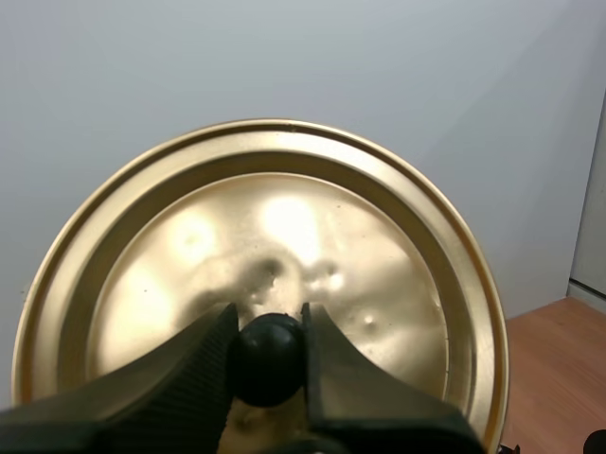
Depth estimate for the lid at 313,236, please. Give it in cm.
About 15.4 cm
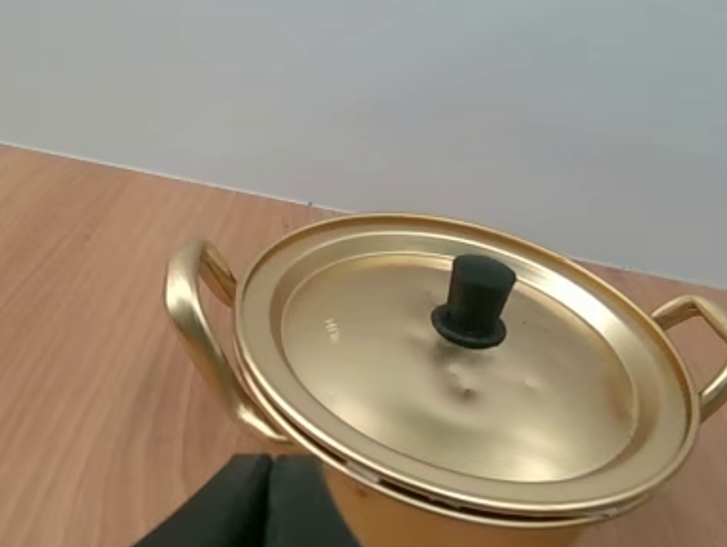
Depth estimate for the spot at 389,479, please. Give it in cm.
About 20.5 cm
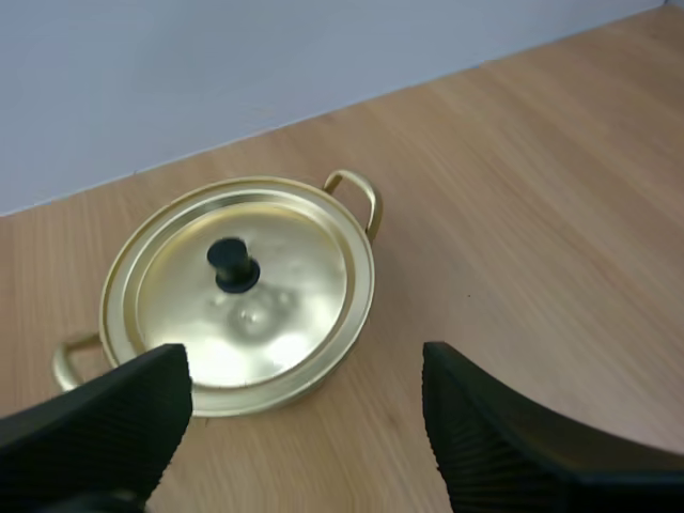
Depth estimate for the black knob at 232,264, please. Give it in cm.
About 23.2 cm
